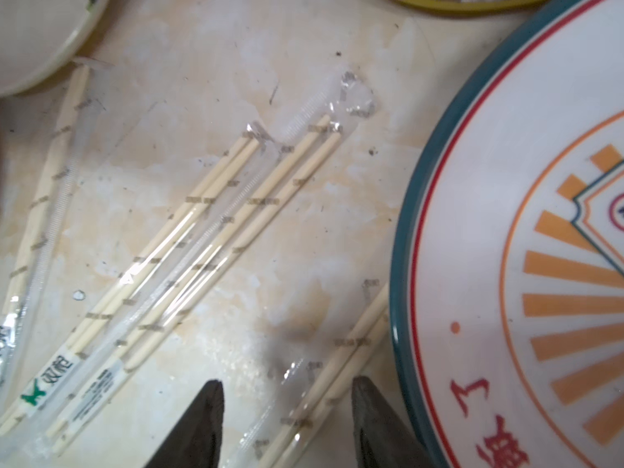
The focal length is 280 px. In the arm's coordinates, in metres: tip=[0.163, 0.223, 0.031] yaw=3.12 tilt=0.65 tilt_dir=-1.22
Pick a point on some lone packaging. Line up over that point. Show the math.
Lone packaging: at (268, 425)
Going straight down, the gripper lands at: (301, 381)
Error right in the picture ≈ -0.015 m
Error up in the picture ≈ -0.018 m
Picture right, in the arm's axes = (cos(yaw), sin(yaw)) = (cos(3.12), sin(3.12)) = (-1.000, 0.022)
Picture up, in the arm's axes = (-sin(yaw), cos(yaw)) = (-0.022, -1.000)
Move = error right * picture right + error up * picture up = -0.015 * (-1.000, 0.022) + (-0.018) * (-0.022, -1.000) = (0.015, 0.018) m
Target = tip + move = (0.163, 0.223) + (0.015, 0.018) = (0.178, 0.241) m
Length of the move = sqrt(0.015^2 + 0.018^2) = 0.023 m
Lined up already (within 0.02 m)? 0.023 >= 0.02, so no
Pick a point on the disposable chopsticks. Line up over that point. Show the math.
Disposable chopsticks: at (336, 365)
Going straight down, the gripper lands at: (301, 381)
Error right in the picture ≈ 0.015 m
Error up in the picture ≈ 0.007 m
Picture right, in the arm's axes = (cos(yaw), sin(yaw)) = (cos(3.12), sin(3.12)) = (-1.000, 0.022)
Picture up, in the arm's axes = (-sin(yaw), cos(yaw)) = (-0.022, -1.000)
Move = error right * picture right + error up * picture up = 0.015 * (-1.000, 0.022) + 0.007 * (-0.022, -1.000) = (-0.015, -0.007) m
Target = tip + move = (0.163, 0.223) + (-0.015, -0.007) = (0.148, 0.216) m
Length of the move = sqrt((-0.015)^2 + (-0.007)^2) = 0.017 m
Lined up already (within 0.02 m)? 0.017 < 0.02, so yes
